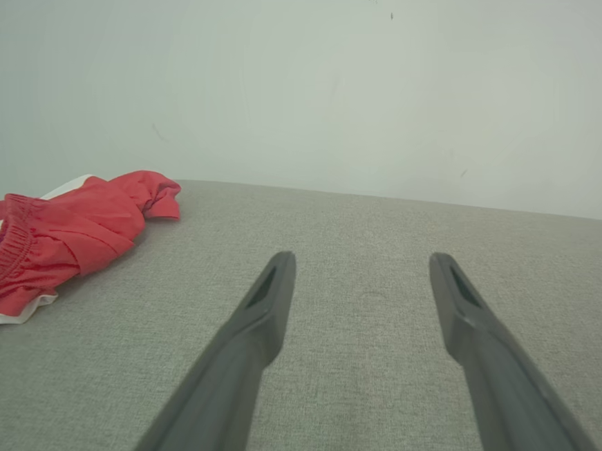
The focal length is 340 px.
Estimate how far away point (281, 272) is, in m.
0.096
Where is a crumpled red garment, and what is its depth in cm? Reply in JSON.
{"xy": [39, 245], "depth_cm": 24.2}
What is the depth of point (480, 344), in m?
0.075
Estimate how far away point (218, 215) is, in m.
0.387
